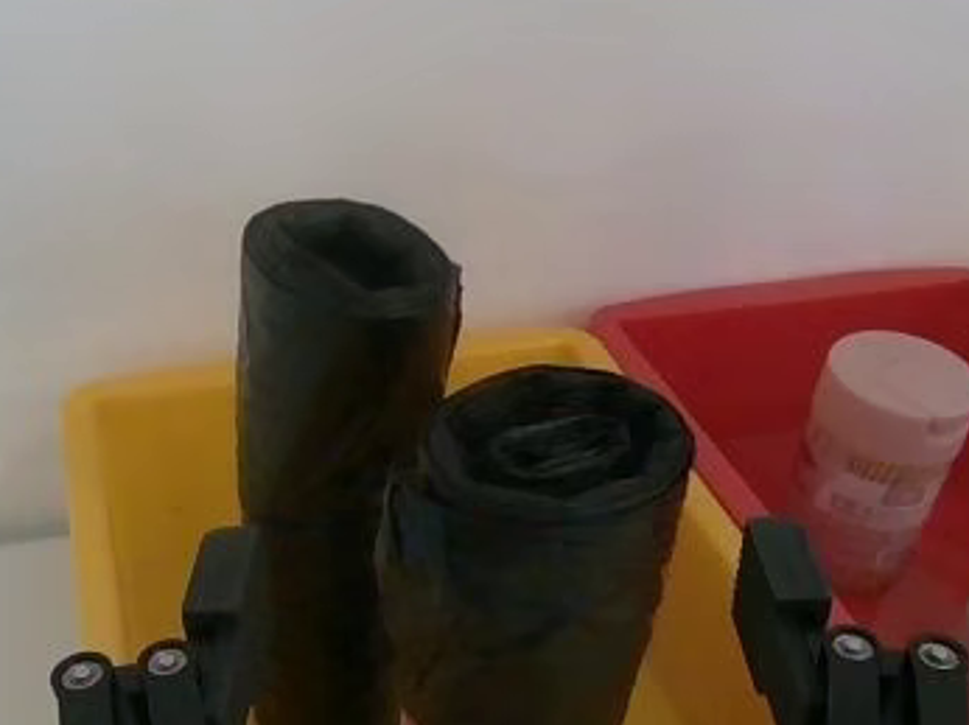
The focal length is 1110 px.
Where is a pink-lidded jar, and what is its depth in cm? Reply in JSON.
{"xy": [894, 407], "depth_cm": 36.5}
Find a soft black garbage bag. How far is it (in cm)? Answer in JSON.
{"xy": [351, 295], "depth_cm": 23.5}
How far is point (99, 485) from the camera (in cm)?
32.7
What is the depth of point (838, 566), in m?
0.41
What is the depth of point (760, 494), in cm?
45.3
